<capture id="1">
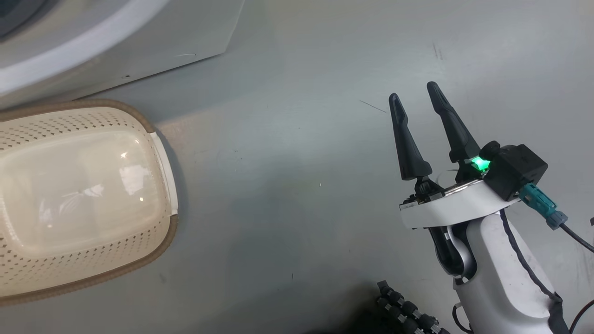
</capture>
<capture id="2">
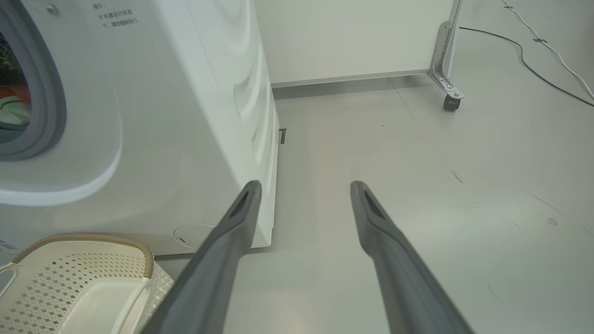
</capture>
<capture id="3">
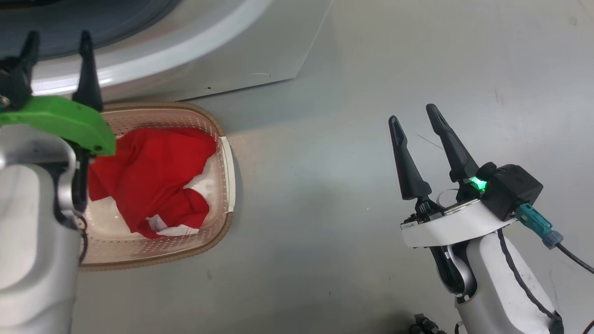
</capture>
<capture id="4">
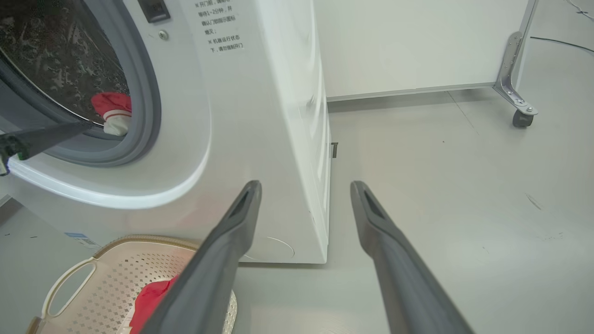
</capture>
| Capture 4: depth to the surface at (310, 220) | 366 mm |
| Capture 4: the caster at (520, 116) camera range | 648 mm |
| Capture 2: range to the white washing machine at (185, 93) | 223 mm |
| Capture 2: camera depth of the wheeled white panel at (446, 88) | 757 mm |
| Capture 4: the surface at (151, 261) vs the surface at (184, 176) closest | the surface at (184, 176) |
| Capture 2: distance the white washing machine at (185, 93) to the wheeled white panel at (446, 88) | 853 mm |
